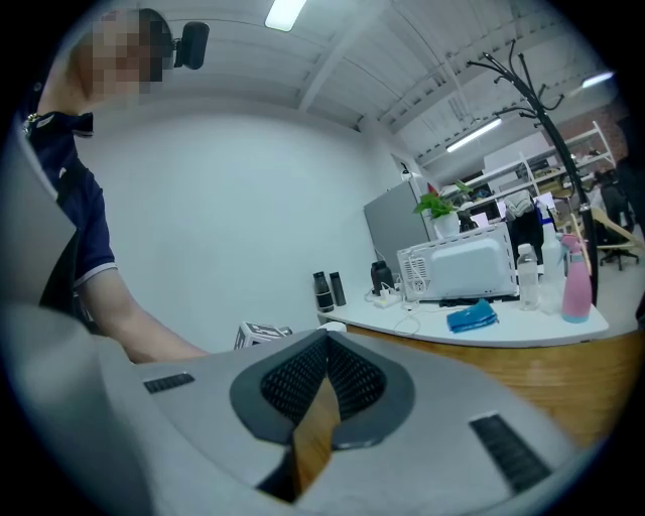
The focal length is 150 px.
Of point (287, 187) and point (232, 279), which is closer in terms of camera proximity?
point (232, 279)

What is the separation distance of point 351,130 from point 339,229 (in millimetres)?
1501

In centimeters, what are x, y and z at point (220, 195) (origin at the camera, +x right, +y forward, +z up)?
(-61.9, 77.5, 36.1)

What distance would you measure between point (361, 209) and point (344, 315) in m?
0.981

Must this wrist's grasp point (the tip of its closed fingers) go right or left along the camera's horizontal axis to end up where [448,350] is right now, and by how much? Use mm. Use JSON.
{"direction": "right", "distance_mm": 331}

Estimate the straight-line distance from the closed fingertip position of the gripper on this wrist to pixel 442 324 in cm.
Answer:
49.3

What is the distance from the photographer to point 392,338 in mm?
445

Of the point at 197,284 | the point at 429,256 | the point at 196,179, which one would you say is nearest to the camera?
the point at 429,256

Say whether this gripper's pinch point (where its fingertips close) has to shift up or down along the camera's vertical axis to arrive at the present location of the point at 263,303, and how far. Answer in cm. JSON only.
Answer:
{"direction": "down", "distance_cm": 21.7}

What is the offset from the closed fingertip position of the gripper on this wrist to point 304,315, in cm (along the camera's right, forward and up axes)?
(-10.9, 78.9, -32.1)

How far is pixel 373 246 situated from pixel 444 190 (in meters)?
2.962

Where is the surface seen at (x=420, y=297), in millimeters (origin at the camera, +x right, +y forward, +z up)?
(420, 583, -185)

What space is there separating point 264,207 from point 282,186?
21.5 centimetres

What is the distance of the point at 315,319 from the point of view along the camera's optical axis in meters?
0.926

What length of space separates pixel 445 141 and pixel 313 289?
377.8 cm

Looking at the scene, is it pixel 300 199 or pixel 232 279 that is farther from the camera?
pixel 300 199

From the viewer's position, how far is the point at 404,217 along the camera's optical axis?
1026 mm

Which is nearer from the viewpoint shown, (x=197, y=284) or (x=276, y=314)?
(x=197, y=284)

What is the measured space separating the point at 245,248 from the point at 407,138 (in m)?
3.097

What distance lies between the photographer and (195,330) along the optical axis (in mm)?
584

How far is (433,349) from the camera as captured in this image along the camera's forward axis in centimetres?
32.2

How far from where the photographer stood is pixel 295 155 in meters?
1.104

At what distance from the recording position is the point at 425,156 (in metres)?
2.610

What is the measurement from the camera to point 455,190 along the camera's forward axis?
247.8cm

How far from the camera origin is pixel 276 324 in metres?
0.802

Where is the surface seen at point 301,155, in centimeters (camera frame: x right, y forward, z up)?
(-18.3, 113.5, 83.3)

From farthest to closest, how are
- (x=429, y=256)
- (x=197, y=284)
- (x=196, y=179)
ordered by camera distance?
(x=196, y=179), (x=197, y=284), (x=429, y=256)
